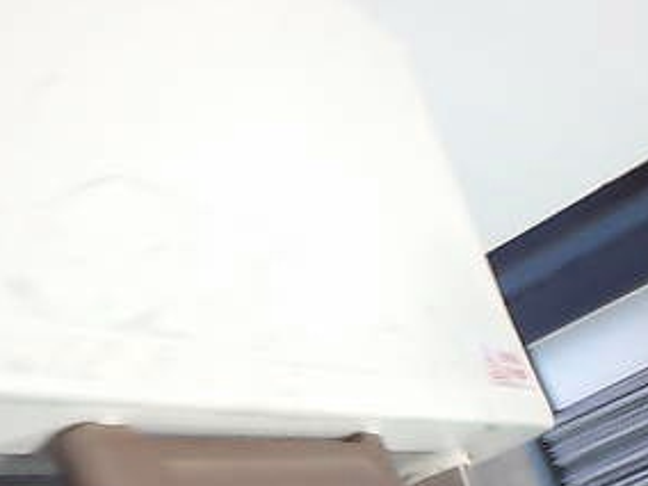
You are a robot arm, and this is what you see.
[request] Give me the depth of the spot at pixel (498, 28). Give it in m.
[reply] Approx. 1.105 metres
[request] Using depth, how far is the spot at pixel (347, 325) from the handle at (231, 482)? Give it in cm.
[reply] Approx. 7.9 centimetres
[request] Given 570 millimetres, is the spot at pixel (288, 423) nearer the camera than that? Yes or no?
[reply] Yes
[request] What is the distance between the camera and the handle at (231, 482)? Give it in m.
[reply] Approx. 0.242 metres
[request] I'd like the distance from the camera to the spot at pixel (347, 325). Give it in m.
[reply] Approx. 0.308 metres
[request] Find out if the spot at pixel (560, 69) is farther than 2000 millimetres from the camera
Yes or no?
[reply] No
